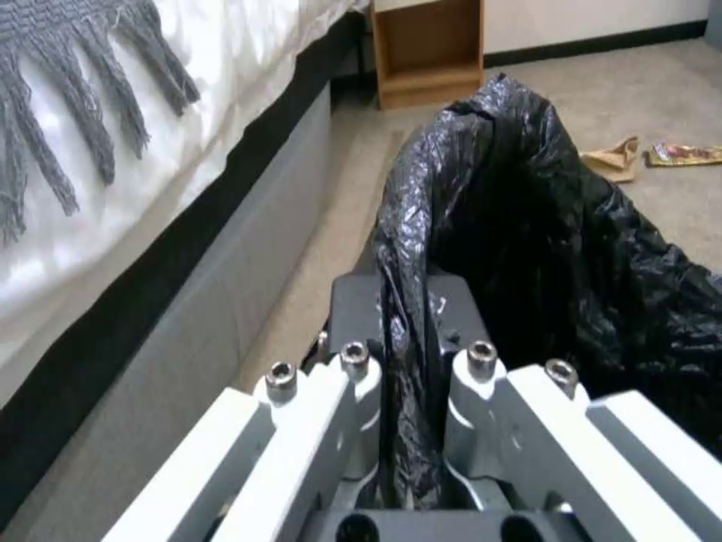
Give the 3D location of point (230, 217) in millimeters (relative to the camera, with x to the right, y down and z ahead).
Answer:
(-228, -70, 645)

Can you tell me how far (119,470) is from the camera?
16.95 inches

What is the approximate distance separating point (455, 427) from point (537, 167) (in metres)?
0.122

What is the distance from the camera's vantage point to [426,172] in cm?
14.3

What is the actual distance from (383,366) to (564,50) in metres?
1.840

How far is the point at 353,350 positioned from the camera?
0.318 ft

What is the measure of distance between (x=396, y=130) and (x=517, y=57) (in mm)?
696

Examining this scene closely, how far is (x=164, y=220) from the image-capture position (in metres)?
0.462

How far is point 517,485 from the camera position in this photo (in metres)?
0.082

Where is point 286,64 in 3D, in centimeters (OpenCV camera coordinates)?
(-14.5, -30.6, 72.5)

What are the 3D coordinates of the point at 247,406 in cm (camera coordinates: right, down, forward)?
(-2.5, 2.3, 8.2)

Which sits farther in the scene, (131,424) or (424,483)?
(131,424)

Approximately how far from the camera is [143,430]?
0.462 metres

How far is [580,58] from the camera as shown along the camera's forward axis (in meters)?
1.534

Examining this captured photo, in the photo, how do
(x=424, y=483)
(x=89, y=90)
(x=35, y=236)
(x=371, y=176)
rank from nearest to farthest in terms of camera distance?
(x=424, y=483) → (x=35, y=236) → (x=89, y=90) → (x=371, y=176)

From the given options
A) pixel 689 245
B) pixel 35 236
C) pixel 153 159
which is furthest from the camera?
pixel 689 245

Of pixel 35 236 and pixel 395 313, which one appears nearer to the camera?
pixel 395 313

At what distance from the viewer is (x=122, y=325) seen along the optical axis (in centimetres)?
42.7

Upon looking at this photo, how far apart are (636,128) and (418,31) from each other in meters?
0.921

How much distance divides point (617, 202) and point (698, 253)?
2.259ft

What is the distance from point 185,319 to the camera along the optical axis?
1.716ft

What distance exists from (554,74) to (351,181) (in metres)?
0.942
